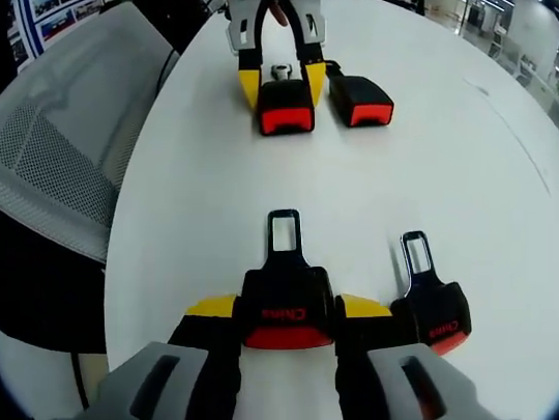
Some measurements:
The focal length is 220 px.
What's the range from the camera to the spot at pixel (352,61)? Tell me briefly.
28.5 centimeters from the camera.
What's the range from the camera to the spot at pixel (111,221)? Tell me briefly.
19.0 centimeters from the camera.
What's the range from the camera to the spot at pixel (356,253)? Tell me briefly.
14.2 centimeters from the camera.
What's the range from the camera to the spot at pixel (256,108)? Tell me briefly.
20.6 centimeters from the camera.
